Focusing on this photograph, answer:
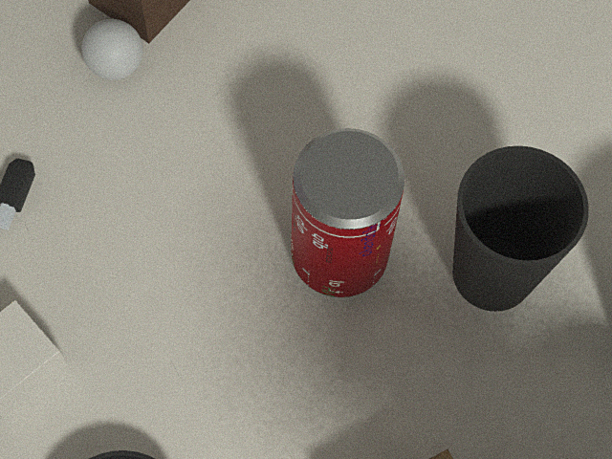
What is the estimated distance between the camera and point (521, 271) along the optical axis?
72.0 cm

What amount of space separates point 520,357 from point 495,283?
74 millimetres

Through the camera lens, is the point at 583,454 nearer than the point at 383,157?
No

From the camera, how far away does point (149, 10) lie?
86.1cm

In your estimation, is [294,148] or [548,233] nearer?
[548,233]

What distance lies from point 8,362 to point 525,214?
343mm

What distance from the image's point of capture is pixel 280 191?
847 millimetres

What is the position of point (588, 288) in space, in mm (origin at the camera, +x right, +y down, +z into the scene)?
(190, 40, 823)

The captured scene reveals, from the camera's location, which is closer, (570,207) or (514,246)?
(570,207)

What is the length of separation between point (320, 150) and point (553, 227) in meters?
0.163

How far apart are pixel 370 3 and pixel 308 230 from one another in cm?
24.9

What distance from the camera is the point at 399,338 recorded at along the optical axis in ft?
2.643

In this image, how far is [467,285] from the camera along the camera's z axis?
0.790 m

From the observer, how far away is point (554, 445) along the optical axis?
0.779 meters

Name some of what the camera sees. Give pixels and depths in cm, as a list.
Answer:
- ball [112, 49]: 84.4 cm
- cup [514, 224]: 81.0 cm

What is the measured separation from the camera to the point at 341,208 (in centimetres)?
70.8

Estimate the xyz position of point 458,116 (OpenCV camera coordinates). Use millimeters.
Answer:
(109, -81, 874)

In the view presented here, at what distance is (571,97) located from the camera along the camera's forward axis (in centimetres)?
88.2
